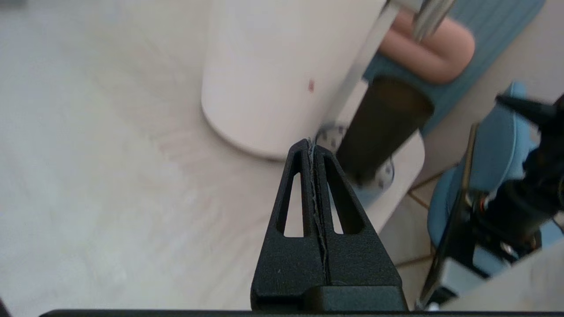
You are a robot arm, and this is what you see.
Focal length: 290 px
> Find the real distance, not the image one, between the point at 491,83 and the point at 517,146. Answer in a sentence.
Between the point at 491,83 and the point at 517,146, the distance is 58.9 cm.
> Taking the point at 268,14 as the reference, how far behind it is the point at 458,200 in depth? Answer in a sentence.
In this image, the point at 458,200 is behind the point at 268,14 by roughly 30.7 cm.
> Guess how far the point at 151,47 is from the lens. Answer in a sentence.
In camera coordinates, the point at 151,47 has a depth of 51.0 cm.
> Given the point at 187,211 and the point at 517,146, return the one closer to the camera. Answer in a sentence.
The point at 187,211 and the point at 517,146 differ in depth, and the closer of them is the point at 187,211.
